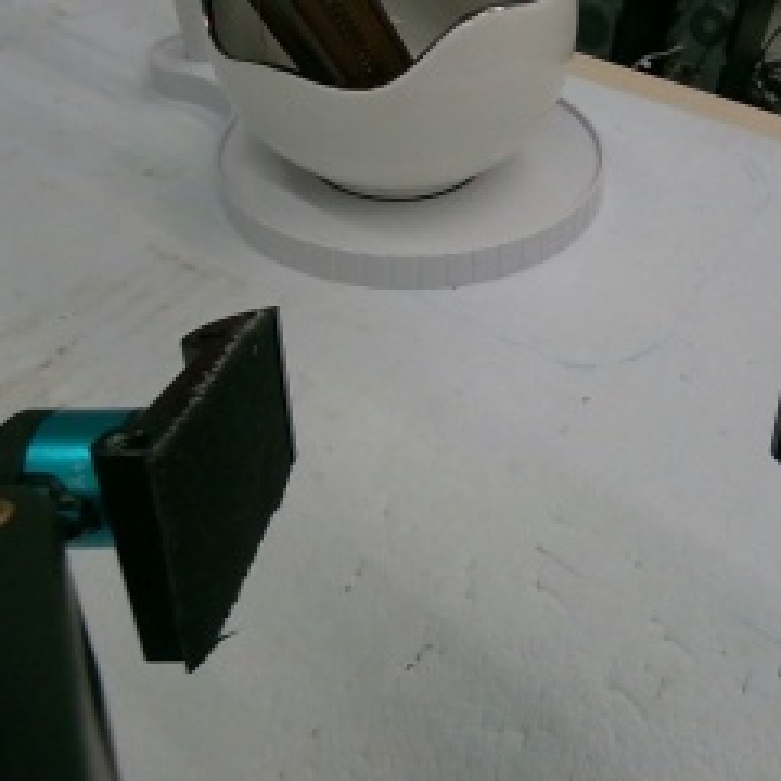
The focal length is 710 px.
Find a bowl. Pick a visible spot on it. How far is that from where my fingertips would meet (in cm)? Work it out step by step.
Where the fingertips would meet: at (533, 431), depth ≈ 11.2 cm
Bowl: at (395, 138), depth ≈ 23.4 cm
Forward = object depth - fingertip depth = 23.4 - 11.2 = 12.2 cm
Right of the fingertips ≈ -3.6 cm
Down from the fingertips ≈ -9.0 cm
Straight-line distance = sqrt(forward^2 + right^2 + down^2) = sqrt(12.2^2 + (-3.6)^2 + (-9.0)^2) = 15.6 cm
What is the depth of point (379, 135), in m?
0.233
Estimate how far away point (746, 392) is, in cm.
23.2
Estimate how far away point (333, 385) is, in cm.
22.8
